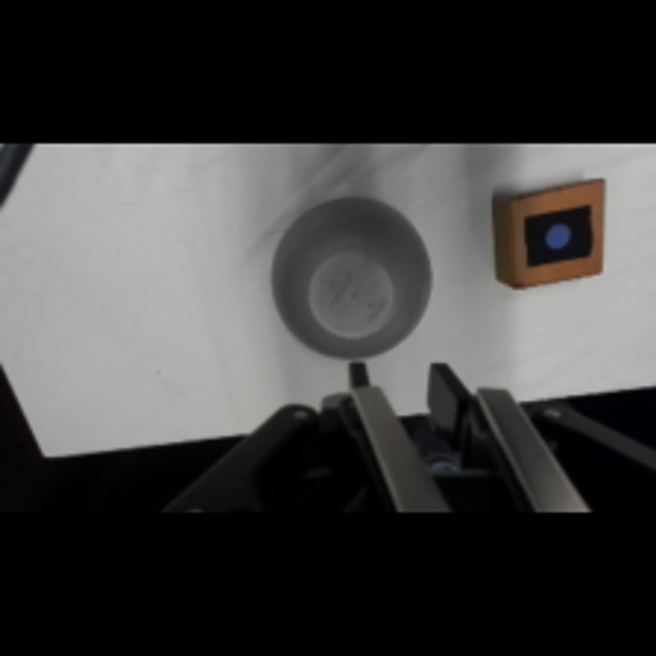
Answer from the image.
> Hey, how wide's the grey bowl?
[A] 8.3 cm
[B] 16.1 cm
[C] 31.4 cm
[B]
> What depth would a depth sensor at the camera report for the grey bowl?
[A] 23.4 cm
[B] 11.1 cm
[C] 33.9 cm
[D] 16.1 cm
[C]
